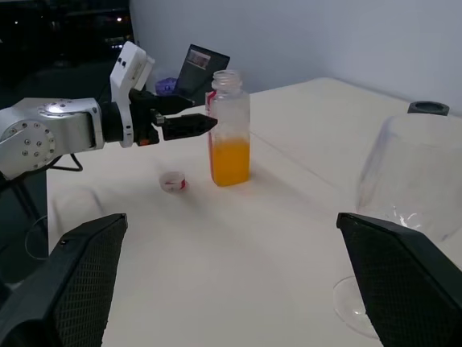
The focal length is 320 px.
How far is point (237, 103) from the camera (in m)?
0.407
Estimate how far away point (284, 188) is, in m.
0.461
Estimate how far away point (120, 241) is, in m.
0.096
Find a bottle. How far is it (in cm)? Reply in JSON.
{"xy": [228, 106], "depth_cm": 40.1}
